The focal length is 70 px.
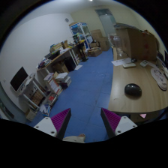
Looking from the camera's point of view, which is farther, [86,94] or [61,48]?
[61,48]

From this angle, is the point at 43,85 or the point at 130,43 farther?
the point at 43,85

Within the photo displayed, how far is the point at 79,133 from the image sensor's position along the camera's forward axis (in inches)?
29.90

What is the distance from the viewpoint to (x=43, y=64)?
1278 millimetres

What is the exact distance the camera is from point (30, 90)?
4.390ft

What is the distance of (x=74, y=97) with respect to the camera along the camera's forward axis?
1.331m

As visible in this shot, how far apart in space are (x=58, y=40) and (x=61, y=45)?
419 millimetres

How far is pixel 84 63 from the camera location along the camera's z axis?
2373 mm

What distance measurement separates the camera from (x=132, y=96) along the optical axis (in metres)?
0.249

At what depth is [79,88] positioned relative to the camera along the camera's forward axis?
58.30 inches

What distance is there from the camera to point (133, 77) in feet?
1.064

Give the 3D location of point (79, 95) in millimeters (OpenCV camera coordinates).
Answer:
(-102, 241, 1327)

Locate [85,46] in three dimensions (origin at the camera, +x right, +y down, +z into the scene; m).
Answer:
(0.086, -1.823, 2.879)

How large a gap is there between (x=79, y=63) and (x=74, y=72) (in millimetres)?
627

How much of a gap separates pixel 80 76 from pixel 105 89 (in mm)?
820

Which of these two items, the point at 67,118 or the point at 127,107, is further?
the point at 127,107

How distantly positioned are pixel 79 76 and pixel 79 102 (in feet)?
2.796
